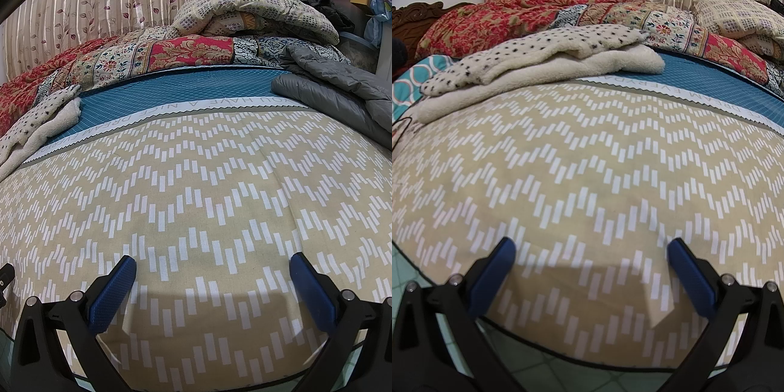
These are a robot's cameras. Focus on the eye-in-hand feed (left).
Query: depth of the spot at (207,273)
Answer in a sentence.
Result: The camera is 99 millimeters from the spot at (207,273).
Query: For this image, determine the depth of the teal sheet at (180,90). Answer in a sentence.
Result: I'd say 318 millimeters.
Query: How far would I have to move to get from the teal sheet at (180,90) to the spot at (256,235) in a straight line? Tell me briefly.
Result: About 318 millimeters, straight-line.
